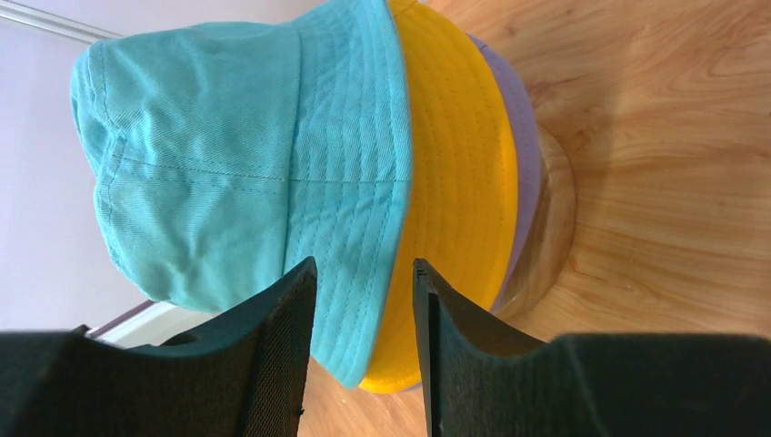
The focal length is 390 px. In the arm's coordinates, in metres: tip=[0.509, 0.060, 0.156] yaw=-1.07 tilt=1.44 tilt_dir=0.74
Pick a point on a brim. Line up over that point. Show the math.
Brim: at (461, 213)
Where the gripper would land: (377, 269)
Error right in the image ≈ 0.011 m
Error up in the image ≈ 0.027 m
Image right, in the arm's axes = (cos(yaw), sin(yaw)) = (cos(-1.07), sin(-1.07)) = (0.480, -0.877)
Image up, in the arm's axes = (-sin(yaw), cos(yaw)) = (0.877, 0.480)
Move = error right * image right + error up * image up = 0.011 * (0.480, -0.877) + 0.027 * (0.877, 0.480) = (0.029, 0.003) m
New position = tip + move = (0.509, 0.060) + (0.029, 0.003) = (0.538, 0.063) m
Distance to move = sqrt(0.029^2 + 0.003^2) = 0.029 m
Already lined up (within 0.02 m)? 0.029 >= 0.02, so no
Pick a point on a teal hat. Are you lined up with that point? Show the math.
Teal hat: at (242, 117)
Where the gripper would land: (377, 269)
Error right in the image ≈ -0.008 m
Error up in the image ≈ 0.056 m
Image right, in the arm's axes = (cos(yaw), sin(yaw)) = (cos(-1.07), sin(-1.07)) = (0.480, -0.877)
Image up, in the arm's axes = (-sin(yaw), cos(yaw)) = (0.877, 0.480)
Move = error right * image right + error up * image up = -0.008 * (0.480, -0.877) + 0.056 * (0.877, 0.480) = (0.045, 0.034) m
New position = tip + move = (0.509, 0.060) + (0.045, 0.034) = (0.554, 0.094) m
Distance to move = sqrt(0.045^2 + 0.034^2) = 0.056 m
Lined up (within 0.02 m)? 0.056 >= 0.02, so no
